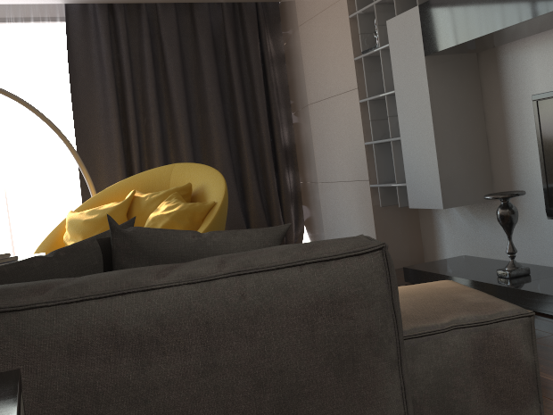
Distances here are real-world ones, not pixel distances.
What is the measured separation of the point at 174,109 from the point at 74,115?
87cm

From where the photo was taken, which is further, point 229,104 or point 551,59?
point 229,104

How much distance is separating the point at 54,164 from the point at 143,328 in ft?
19.8

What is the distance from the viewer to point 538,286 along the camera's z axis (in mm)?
3925

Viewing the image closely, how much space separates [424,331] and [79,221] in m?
4.11

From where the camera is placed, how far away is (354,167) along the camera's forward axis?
6126mm

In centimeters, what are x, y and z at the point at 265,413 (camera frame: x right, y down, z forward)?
(-2, 45, 179)

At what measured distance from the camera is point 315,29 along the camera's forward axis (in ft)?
21.4

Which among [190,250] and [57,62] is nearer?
[190,250]

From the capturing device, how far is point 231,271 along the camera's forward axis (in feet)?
6.01

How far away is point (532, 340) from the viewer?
222 centimetres

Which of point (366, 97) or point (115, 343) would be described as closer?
point (115, 343)

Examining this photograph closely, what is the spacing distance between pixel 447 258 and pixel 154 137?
10.4ft

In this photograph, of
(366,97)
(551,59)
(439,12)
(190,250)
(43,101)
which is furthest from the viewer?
(43,101)

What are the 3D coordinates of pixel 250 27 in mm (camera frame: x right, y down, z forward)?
(-254, -1767, 7758)

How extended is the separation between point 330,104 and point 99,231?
2.04 m

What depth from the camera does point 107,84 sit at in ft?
24.0

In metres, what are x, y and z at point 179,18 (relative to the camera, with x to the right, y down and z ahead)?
(-0.91, -1.81, 7.65)

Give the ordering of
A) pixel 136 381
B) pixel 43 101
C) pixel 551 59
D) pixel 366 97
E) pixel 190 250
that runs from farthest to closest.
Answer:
pixel 43 101 > pixel 366 97 > pixel 551 59 > pixel 190 250 > pixel 136 381

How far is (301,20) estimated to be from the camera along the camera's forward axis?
6843 millimetres

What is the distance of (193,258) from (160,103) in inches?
224

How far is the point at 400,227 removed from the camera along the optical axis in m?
5.96

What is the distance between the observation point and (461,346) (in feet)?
7.17
